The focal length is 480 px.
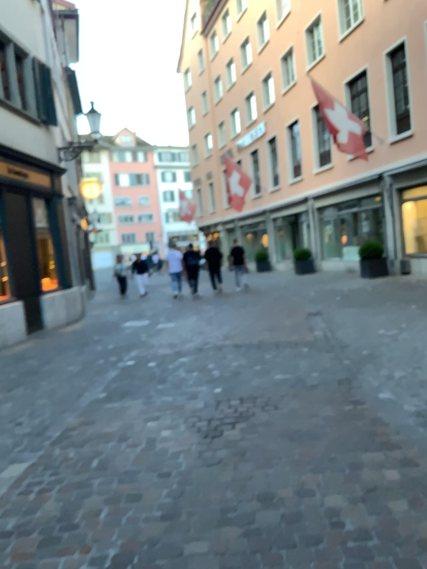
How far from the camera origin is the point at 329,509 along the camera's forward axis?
229 centimetres

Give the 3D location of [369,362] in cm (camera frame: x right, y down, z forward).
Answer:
(154, 83, 471)

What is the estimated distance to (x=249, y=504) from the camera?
7.83ft

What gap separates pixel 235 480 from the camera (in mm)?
2652

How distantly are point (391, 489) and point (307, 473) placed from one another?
0.45 m

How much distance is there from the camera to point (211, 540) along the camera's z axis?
6.98ft

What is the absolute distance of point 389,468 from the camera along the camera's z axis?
8.71ft

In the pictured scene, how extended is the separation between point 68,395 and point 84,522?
8.13ft

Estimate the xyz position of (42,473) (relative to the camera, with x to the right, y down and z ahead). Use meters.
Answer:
(-1.08, 1.24, 3.04)

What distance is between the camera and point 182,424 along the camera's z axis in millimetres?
3611

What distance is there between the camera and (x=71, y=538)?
2.26 m

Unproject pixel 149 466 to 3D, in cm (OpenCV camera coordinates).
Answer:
(-39, 116, 294)

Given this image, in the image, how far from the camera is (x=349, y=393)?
3988mm

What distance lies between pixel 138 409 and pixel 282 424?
1.31m

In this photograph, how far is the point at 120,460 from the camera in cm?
309
